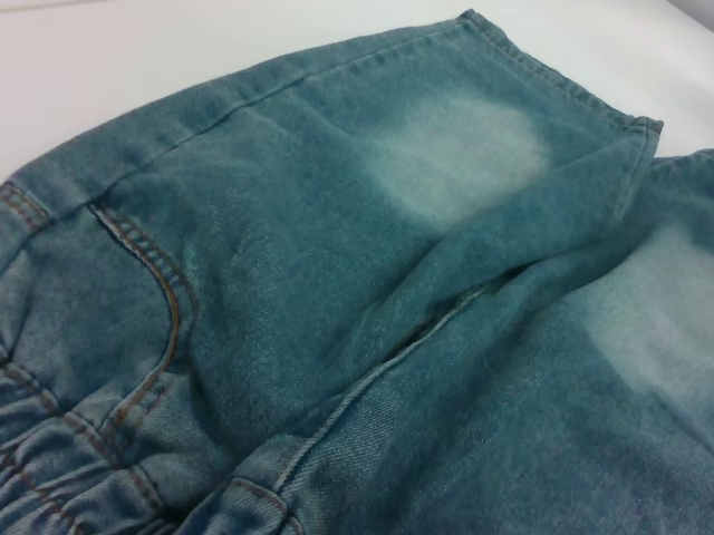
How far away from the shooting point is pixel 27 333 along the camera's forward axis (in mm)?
231

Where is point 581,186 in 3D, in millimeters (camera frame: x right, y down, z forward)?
(133, -48, 391)

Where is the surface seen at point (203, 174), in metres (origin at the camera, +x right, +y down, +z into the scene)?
(-0.066, -0.044, 0.309)

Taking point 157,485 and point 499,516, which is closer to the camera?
point 157,485

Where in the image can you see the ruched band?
(45, 469)

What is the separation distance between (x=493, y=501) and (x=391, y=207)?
0.507 ft

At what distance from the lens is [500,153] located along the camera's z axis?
419 mm

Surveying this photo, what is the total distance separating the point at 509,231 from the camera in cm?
33.4

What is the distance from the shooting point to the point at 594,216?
15.06 inches

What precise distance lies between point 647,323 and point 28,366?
0.923 ft

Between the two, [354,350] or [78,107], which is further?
[78,107]

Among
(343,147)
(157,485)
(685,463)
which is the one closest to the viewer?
(157,485)

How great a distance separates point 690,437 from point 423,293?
13.7 cm

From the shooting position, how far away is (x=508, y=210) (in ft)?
1.12

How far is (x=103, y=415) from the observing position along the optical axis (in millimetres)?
220

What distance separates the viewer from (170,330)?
251 millimetres

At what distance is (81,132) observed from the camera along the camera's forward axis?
0.31m

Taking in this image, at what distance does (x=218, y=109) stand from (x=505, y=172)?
0.568 ft
